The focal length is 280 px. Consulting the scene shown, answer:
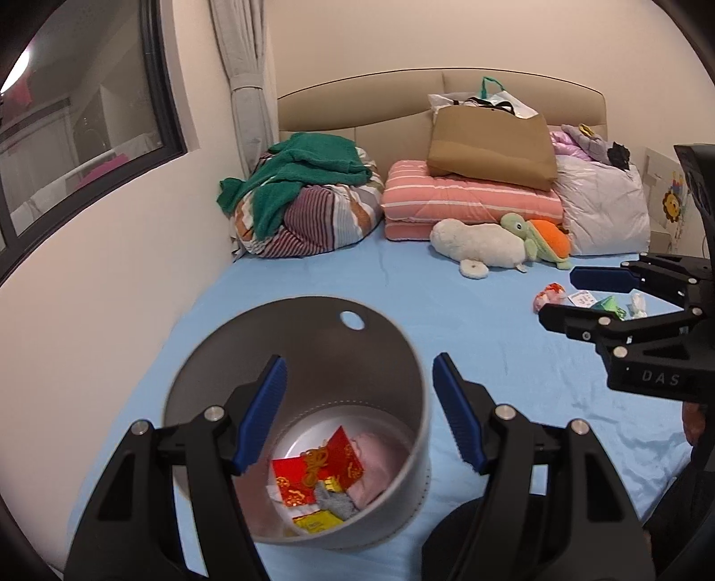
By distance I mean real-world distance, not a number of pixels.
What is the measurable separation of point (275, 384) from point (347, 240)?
0.845m

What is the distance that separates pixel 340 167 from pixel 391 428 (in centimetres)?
84.5

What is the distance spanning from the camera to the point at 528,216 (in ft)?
2.314

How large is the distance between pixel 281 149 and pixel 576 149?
1.155m

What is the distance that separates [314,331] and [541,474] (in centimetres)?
41.0

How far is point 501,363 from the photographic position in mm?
471

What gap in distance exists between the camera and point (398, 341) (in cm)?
22.8

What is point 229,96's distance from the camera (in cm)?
88.4

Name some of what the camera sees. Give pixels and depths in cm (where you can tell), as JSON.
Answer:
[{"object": "grey round bin", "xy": [224, 358], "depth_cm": 25.9}, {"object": "green towel", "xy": [313, 161], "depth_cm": 87.6}, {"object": "grey pillow", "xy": [603, 206]}, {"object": "grey cloth", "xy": [335, 503], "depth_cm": 29.4}, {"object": "brown bag", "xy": [492, 143], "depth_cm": 70.5}, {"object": "pink folded quilt", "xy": [469, 206], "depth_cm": 74.8}]

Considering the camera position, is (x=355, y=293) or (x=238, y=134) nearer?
(x=355, y=293)

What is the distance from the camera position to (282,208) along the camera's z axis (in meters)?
0.864

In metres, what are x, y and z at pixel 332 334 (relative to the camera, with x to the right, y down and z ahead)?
(-0.029, 0.047, 0.291)

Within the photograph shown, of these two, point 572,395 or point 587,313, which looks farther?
point 572,395

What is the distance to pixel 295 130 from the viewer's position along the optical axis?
120.3cm

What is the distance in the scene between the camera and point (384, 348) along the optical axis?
0.262 meters

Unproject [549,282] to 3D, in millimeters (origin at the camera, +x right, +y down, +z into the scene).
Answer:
(516, -20, 618)

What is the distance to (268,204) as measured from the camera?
0.855 m
